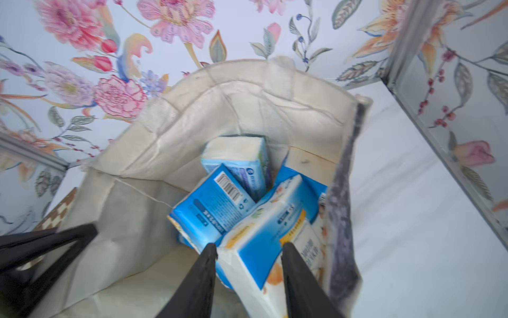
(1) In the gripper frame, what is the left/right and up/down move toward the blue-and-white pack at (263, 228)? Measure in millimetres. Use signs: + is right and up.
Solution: (15, -59)
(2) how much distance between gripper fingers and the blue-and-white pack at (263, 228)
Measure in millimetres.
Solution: 92
